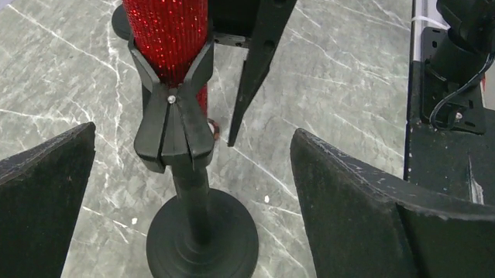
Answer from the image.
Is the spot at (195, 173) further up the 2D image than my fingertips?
No.

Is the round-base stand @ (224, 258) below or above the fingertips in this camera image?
The round-base stand @ (224, 258) appears below the fingertips in the camera image.

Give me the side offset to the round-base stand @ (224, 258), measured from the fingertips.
Around 2.3cm to the right.

